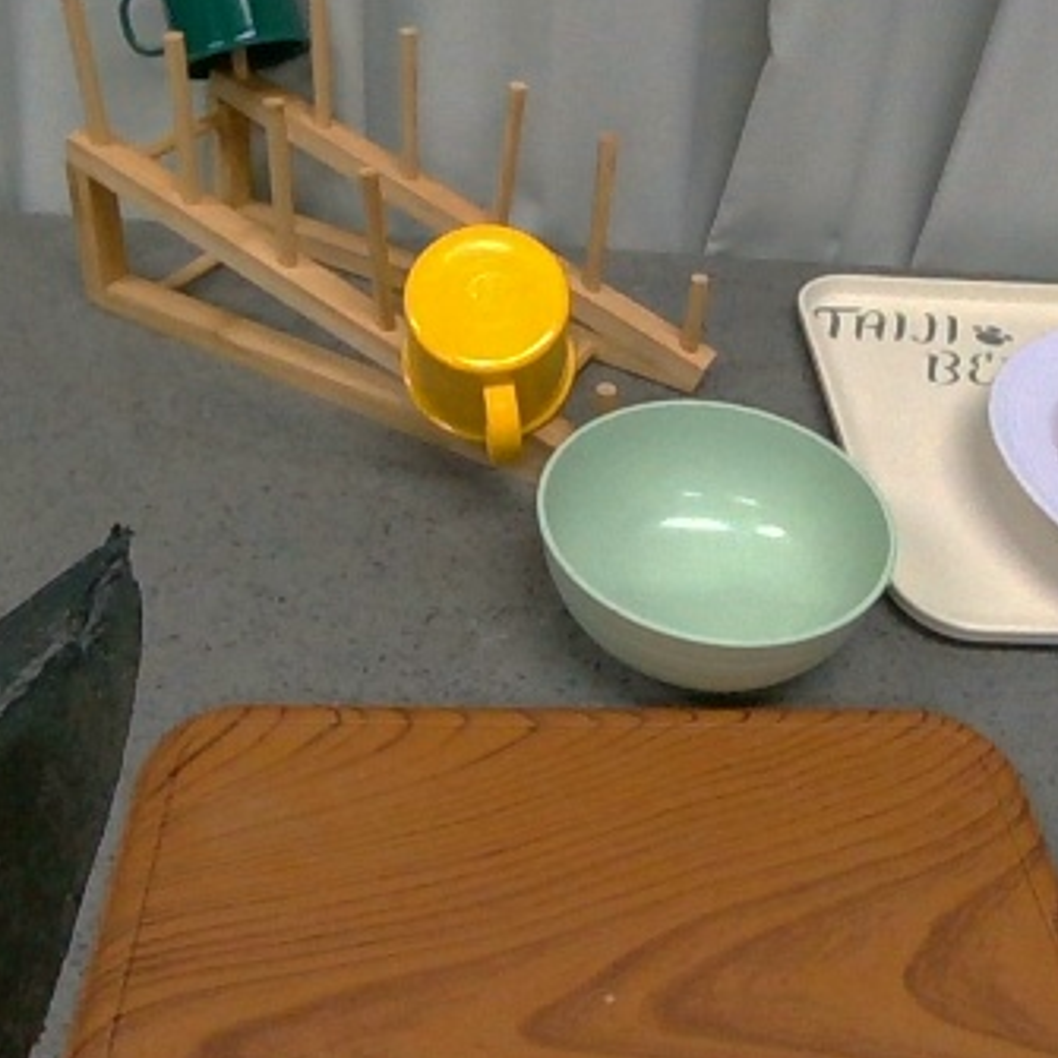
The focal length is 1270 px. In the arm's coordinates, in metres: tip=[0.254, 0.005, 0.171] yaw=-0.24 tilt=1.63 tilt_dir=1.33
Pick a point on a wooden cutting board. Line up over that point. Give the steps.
Wooden cutting board: at (374, 898)
Going straight down, the gripper lands: below the picture
Gap right in the picture ≈ -0.053 m
Gap up in the picture ≈ 0.192 m
Picture right, in the arm's axes = (cos(yaw), sin(yaw)) = (cos(-0.24), sin(-0.24)) = (0.971, -0.238)
Picture up, in the arm's axes = (-sin(yaw), cos(yaw)) = (0.238, 0.971)
Move = gap right × picture right + gap up × picture up = -0.053 × (0.971, -0.238) + 0.192 × (0.238, 0.971) = (-0.006, 0.199) m
New position = tip + move = (0.254, 0.005) + (-0.006, 0.199) = (0.248, 0.204) m
Distance to move = √((-0.006)² + 0.199²) = 0.199 m
Lined up before moving (within 0.02 m)? 0.199 ≥ 0.02, so no
